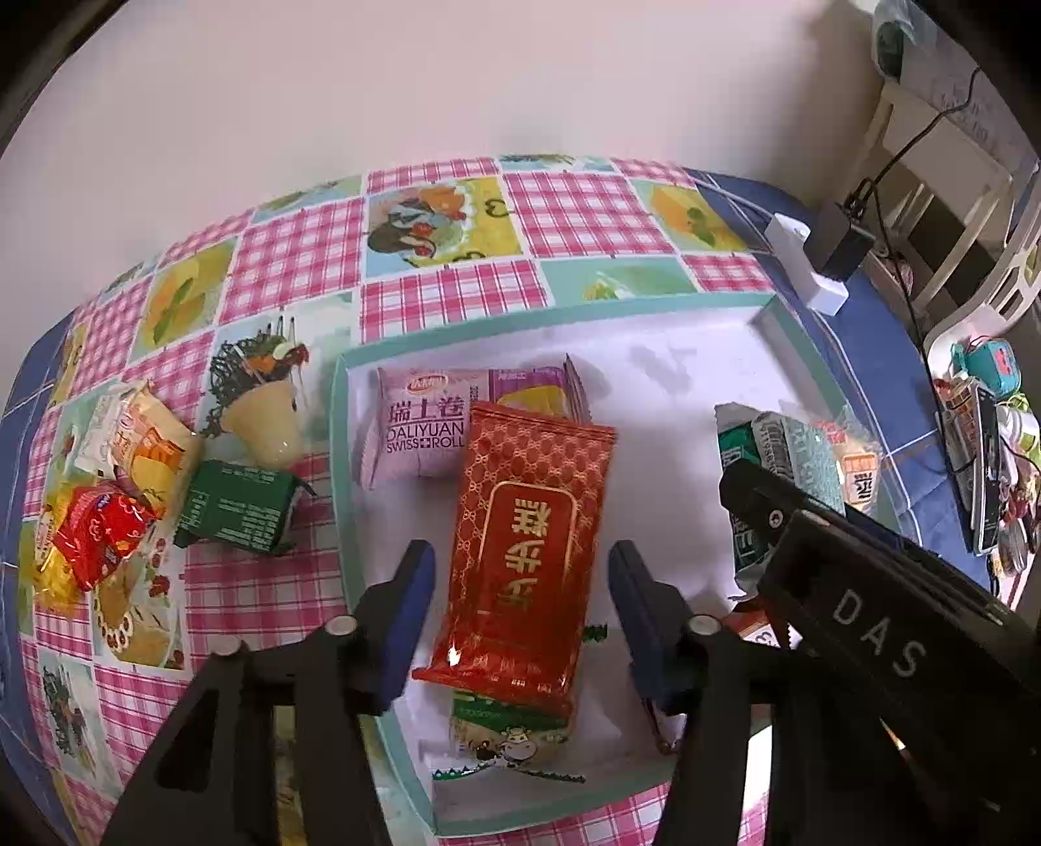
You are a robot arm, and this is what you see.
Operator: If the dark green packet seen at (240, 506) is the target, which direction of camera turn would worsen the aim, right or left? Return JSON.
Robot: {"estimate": "right"}
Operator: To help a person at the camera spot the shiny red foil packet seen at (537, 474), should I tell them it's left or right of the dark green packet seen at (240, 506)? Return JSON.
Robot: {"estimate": "right"}
